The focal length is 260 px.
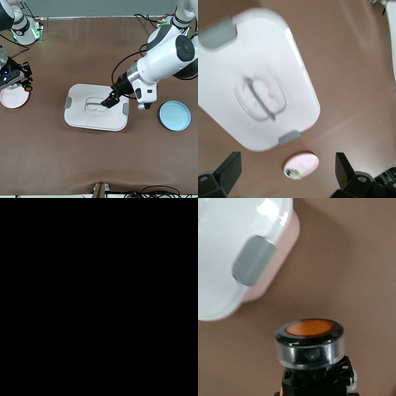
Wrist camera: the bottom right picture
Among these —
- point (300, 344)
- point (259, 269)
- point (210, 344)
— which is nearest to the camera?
point (300, 344)

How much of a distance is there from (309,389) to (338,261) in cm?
36.8

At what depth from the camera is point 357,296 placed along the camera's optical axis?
45.7 centimetres

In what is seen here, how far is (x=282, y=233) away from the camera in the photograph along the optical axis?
1.164ft

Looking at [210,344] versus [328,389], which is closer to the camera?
[328,389]

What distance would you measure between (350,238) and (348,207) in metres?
0.057

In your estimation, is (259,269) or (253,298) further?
(253,298)

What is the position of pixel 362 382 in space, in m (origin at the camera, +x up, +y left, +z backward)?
(-0.159, -0.122, -0.455)

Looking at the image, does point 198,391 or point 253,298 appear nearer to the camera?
point 253,298

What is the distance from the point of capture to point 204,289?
371mm

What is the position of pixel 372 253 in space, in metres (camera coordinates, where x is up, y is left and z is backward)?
(0.079, -0.136, -0.448)

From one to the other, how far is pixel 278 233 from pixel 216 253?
89 mm

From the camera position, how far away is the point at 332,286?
0.470 metres

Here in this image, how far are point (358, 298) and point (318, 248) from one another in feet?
0.387

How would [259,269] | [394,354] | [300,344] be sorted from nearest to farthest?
[300,344]
[259,269]
[394,354]

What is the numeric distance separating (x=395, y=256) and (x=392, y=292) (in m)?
0.062

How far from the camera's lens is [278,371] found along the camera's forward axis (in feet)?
1.650

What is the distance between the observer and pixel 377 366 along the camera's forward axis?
447mm

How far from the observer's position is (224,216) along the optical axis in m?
0.360

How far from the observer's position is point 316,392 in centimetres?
12.3

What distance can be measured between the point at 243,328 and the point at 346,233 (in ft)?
0.886

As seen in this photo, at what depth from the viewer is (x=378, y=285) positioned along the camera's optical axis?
0.446m

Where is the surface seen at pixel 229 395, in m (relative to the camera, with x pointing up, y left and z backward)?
(-0.202, 0.137, -0.534)
